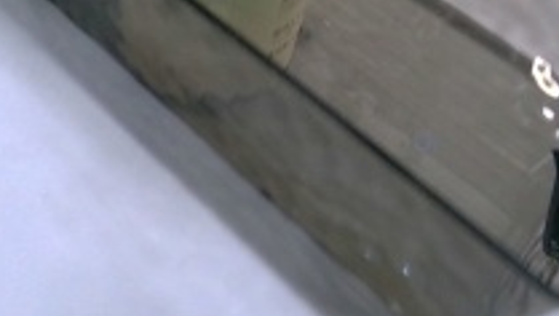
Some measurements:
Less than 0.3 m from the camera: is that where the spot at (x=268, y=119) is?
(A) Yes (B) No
(A) Yes
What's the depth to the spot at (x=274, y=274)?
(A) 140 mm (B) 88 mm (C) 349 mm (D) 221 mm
(D) 221 mm
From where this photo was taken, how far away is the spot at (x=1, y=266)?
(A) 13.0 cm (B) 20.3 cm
(B) 20.3 cm
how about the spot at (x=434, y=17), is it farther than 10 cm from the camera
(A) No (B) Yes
(B) Yes
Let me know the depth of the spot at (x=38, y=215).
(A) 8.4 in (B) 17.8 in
(A) 8.4 in
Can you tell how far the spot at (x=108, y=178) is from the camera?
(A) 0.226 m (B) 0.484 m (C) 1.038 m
(A) 0.226 m
